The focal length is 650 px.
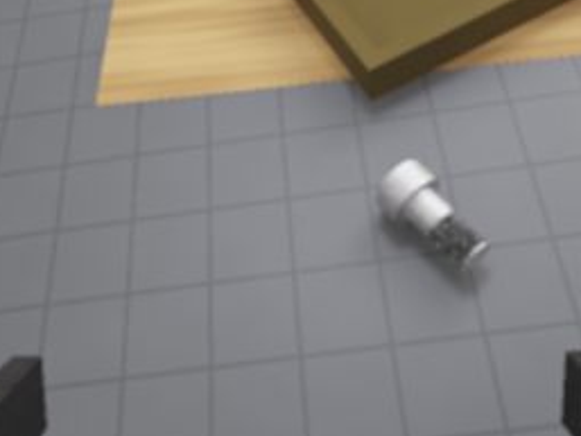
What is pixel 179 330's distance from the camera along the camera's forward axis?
204 mm

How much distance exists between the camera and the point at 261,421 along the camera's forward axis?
0.188 metres

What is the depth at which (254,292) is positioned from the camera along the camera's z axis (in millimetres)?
206

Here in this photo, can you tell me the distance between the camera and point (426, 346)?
0.624 feet

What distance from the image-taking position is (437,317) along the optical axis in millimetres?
194

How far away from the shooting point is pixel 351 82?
0.786 feet
